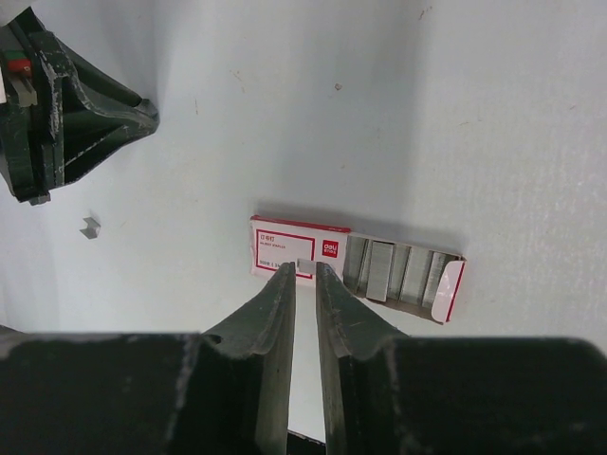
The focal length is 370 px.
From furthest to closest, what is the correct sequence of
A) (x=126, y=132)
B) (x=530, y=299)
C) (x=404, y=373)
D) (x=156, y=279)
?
(x=156, y=279), (x=126, y=132), (x=530, y=299), (x=404, y=373)

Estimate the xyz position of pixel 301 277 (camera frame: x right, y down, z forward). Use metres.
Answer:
(-0.004, 0.030, 0.236)

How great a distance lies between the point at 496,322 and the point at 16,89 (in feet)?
0.872

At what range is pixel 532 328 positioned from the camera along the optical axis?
19.5 centimetres

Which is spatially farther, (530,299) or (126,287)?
(126,287)

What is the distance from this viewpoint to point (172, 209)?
28.2 centimetres

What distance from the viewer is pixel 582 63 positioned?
0.541 ft

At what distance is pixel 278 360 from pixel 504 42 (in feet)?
0.595

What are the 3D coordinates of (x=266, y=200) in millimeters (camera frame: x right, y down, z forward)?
(-27, -19, 246)

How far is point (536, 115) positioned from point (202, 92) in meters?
0.200

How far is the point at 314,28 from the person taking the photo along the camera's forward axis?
212 mm

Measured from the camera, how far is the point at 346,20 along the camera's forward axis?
0.203 m

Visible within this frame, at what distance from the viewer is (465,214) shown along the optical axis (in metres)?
0.198

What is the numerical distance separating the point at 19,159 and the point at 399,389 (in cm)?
22.9

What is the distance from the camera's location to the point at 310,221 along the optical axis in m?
0.237

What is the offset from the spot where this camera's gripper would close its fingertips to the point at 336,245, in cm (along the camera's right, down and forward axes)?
(1.8, -0.7, 7.3)

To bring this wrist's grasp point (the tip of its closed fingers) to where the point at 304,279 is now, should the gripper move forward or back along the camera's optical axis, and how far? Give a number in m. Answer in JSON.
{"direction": "forward", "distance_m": 0.086}

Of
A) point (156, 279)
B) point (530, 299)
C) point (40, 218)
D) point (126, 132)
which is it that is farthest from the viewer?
point (40, 218)

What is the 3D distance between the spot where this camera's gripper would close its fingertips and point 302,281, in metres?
0.089

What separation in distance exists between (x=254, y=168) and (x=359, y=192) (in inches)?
2.88

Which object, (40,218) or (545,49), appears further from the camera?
(40,218)

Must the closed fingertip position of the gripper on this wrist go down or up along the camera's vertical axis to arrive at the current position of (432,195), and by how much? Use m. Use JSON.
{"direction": "up", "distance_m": 0.035}

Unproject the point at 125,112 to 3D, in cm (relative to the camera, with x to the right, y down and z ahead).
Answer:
(-11.2, -7.2, 22.7)

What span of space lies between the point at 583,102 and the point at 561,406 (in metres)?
0.187

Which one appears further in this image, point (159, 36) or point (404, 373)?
point (159, 36)

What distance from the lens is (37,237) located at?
1.182ft

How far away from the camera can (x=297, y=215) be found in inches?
9.44
